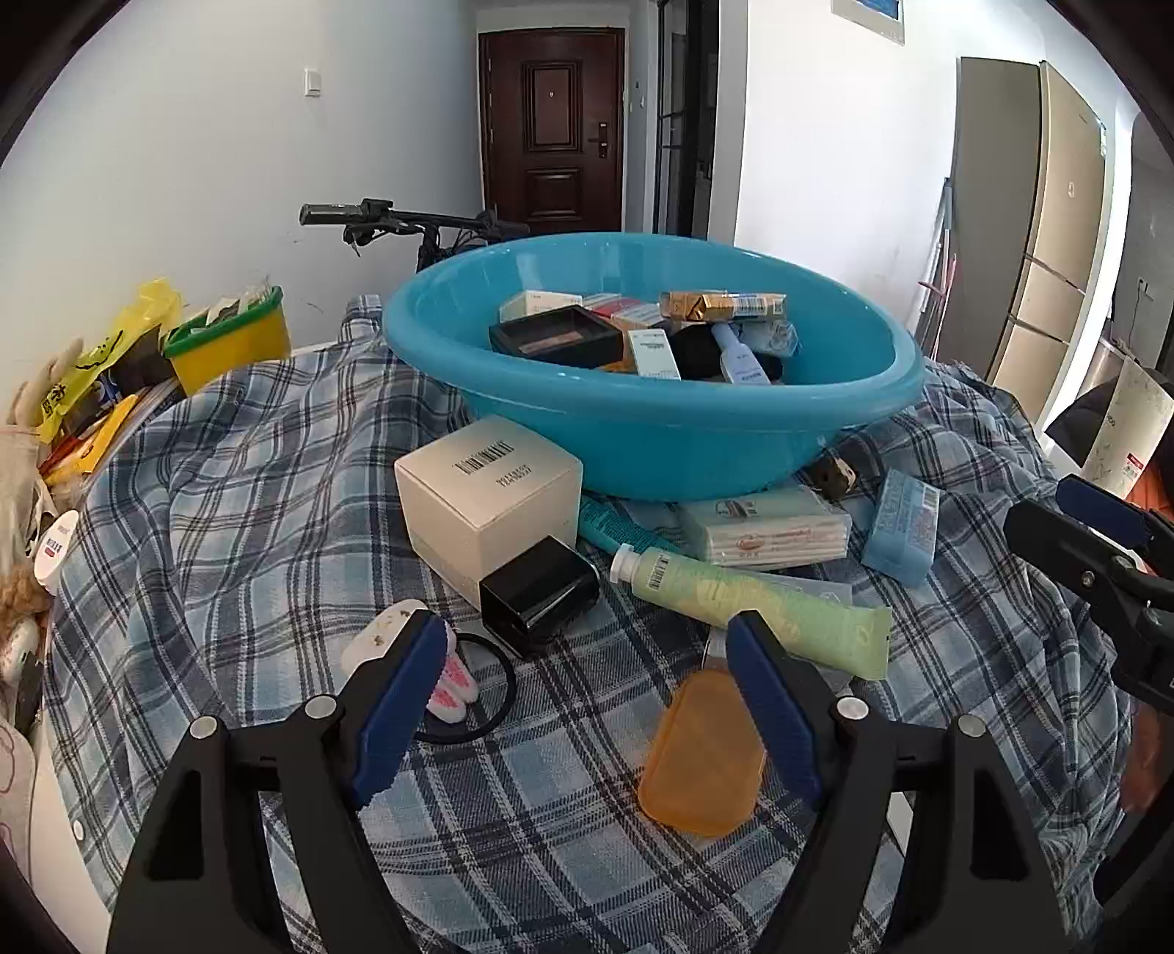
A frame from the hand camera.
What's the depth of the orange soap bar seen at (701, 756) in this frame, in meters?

Looks like 0.132 meters.

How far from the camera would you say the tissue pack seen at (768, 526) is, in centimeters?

Its depth is about 19.0 centimeters.

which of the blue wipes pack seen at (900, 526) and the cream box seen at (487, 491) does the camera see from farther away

The blue wipes pack is further.

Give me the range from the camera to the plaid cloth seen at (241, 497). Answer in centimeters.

About 23.7 centimeters.

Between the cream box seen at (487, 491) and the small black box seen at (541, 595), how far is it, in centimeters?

Around 4.4 centimeters, point to point.

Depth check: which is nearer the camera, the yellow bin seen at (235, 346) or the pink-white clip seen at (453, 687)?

The pink-white clip.

